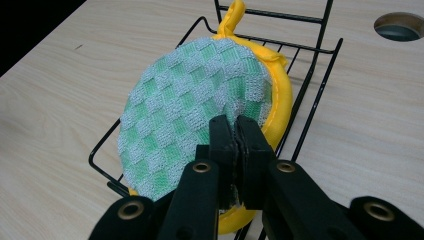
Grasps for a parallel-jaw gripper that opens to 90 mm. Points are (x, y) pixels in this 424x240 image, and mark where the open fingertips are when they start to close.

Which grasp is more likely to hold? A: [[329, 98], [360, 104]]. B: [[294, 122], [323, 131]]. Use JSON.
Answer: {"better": "B", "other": "finger_hits_object"}

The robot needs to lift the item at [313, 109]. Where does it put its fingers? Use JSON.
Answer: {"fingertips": [[300, 103], [332, 112]]}

